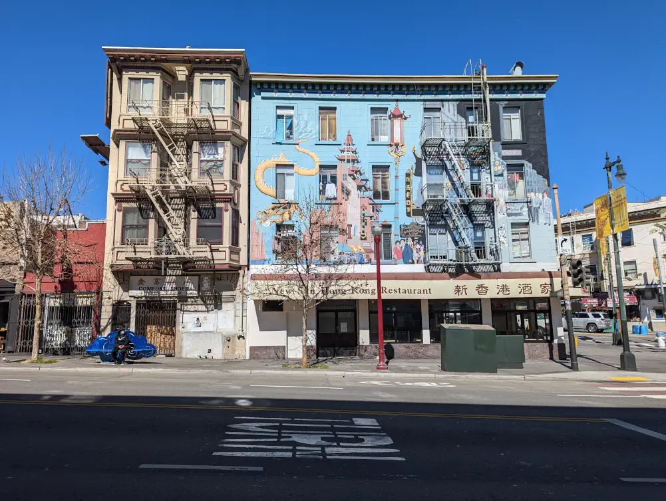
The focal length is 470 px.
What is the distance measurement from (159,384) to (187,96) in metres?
16.8

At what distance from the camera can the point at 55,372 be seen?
57.2 feet

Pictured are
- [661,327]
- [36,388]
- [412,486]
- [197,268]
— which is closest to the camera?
[412,486]

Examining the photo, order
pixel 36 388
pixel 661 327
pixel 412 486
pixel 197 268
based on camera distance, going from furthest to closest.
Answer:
pixel 661 327 > pixel 197 268 > pixel 36 388 > pixel 412 486

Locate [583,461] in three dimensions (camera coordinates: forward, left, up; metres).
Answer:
(6.97, -3.69, -3.11)

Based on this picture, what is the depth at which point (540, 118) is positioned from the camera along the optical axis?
83.8 feet

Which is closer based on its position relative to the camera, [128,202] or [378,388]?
[378,388]

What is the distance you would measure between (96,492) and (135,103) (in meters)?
22.9

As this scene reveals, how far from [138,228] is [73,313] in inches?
214

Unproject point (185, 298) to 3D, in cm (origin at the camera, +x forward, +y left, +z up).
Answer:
(2364, 734, -241)

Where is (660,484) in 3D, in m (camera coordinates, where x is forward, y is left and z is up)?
(6.02, -4.16, -2.98)

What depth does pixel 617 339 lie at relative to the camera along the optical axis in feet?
105

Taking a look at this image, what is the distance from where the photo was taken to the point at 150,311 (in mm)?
23734

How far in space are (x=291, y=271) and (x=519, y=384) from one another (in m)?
11.3

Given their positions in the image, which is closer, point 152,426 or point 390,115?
point 152,426

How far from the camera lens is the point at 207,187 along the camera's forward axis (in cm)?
2328

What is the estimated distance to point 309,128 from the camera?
25.4 metres

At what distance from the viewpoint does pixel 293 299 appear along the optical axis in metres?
21.3

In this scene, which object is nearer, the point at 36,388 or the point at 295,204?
the point at 36,388

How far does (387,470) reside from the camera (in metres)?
6.27

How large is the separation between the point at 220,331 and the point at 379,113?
14.3 metres

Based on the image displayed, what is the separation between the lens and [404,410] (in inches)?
412

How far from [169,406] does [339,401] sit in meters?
3.86
